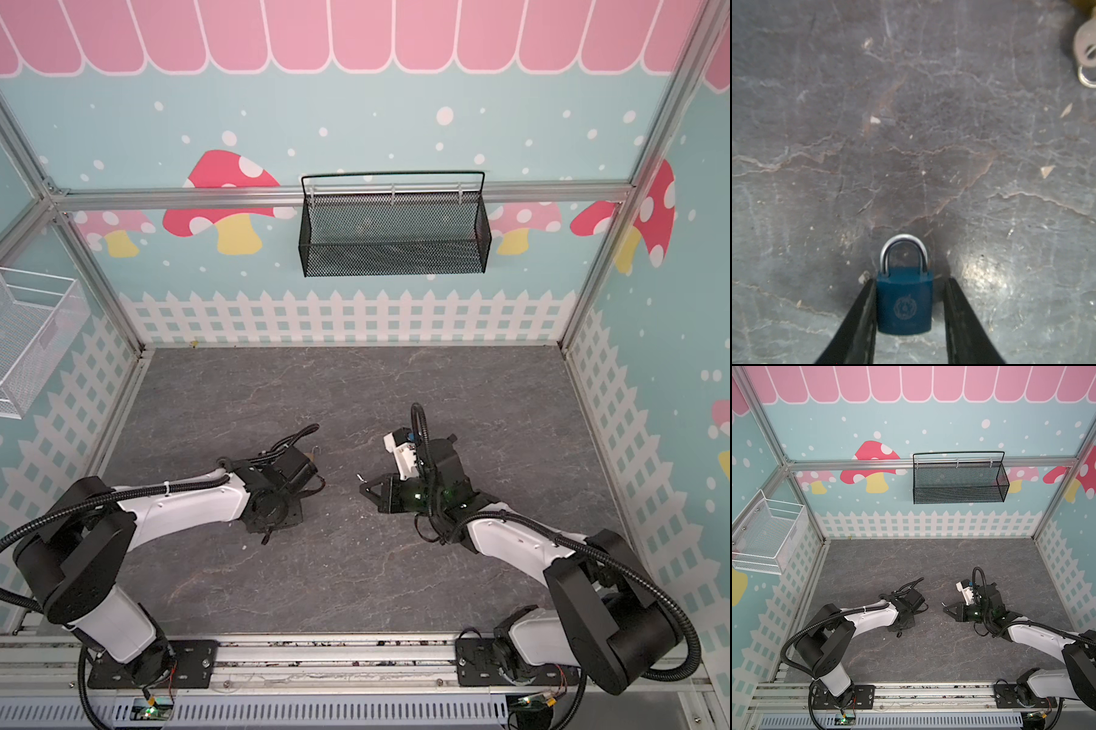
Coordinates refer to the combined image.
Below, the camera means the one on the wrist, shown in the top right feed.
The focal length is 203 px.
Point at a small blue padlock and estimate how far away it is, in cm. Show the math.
Position in the image: (904, 302)
Edges: (877, 283), (932, 285)
Apparent size = √((932 − 877)² + (285 − 283)²) = 55 px
True size ≈ 2.4 cm
Distance = focal length × true size ÷ apparent size = 203 × 2.4 ÷ 55 = 8.9 cm
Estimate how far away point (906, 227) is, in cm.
9.3
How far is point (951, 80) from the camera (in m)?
0.083
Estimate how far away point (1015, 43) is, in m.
0.081
